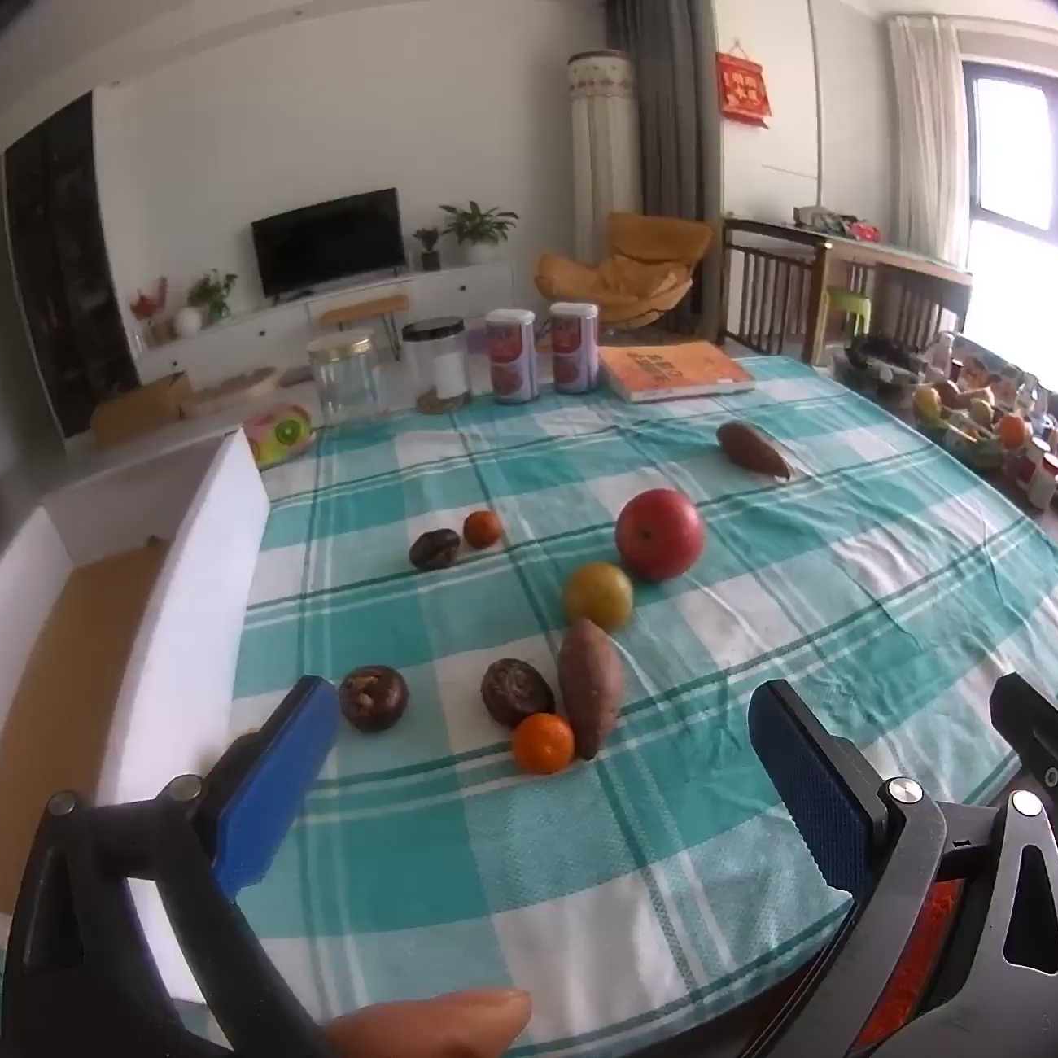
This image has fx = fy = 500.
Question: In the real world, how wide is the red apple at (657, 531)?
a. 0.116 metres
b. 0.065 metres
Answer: b

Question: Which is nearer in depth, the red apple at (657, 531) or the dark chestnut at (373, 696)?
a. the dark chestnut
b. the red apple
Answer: a

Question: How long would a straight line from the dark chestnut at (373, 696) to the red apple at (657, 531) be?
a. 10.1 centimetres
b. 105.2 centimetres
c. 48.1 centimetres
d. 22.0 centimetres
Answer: d

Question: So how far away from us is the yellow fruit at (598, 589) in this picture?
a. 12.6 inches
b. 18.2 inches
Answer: a

